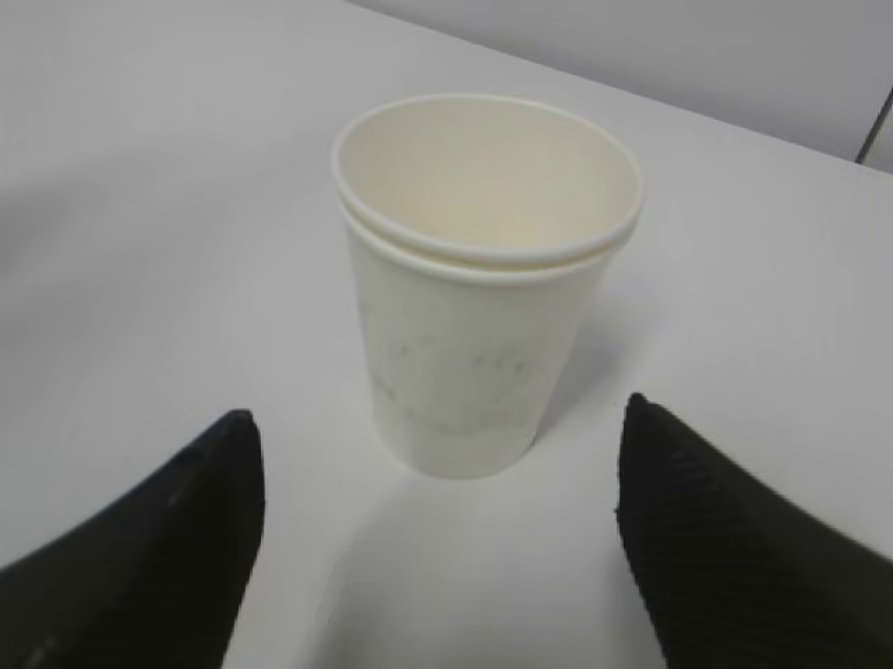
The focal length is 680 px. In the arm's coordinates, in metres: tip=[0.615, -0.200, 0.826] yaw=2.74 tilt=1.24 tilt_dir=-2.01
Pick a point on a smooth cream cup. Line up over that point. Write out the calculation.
Smooth cream cup: pixel (482, 278)
Where the gripper would land: (407, 613)
Offset right in the picture ≈ 0.008 m
Offset up in the picture ≈ 0.038 m
Picture right, in the arm's axes = (cos(yaw), sin(yaw)) = (cos(2.74), sin(2.74)) = (-0.920, 0.391)
Picture up, in the arm's axes = (-sin(yaw), cos(yaw)) = (-0.391, -0.920)
Move = offset right × picture right + offset up × picture up = 0.008 × (-0.920, 0.391) + 0.038 × (-0.391, -0.920) = (-0.022, -0.032) m
Goal = tip + move = (0.615, -0.200) + (-0.022, -0.032) = (0.593, -0.232) m
Distance to move = √((-0.022)² + (-0.032)²) = 0.039 m
Lined up to begin with (within 0.02 m)? 0.039 ≥ 0.02, so no
